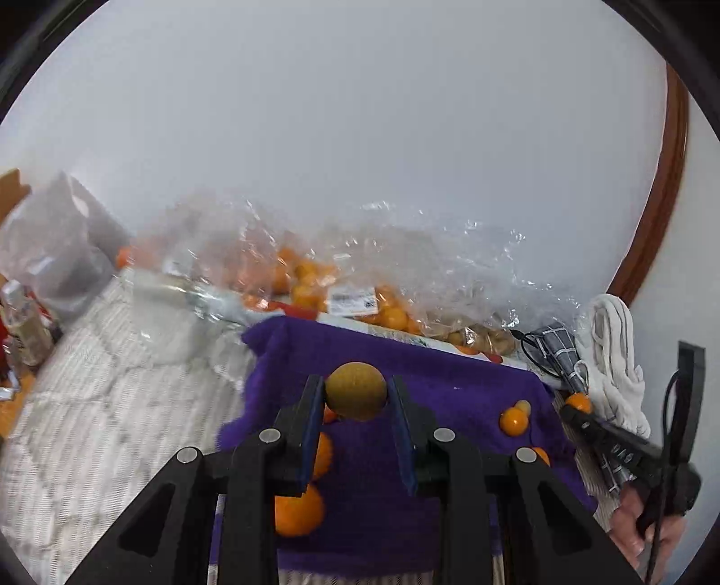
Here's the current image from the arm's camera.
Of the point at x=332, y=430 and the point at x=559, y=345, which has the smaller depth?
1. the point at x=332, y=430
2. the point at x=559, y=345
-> 1
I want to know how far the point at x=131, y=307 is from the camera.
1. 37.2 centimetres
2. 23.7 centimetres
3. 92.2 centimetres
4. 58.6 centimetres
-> 2
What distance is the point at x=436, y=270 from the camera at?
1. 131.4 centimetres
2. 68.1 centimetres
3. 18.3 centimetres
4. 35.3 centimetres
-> 4
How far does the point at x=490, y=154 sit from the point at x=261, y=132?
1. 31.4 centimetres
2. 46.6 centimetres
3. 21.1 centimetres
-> 1
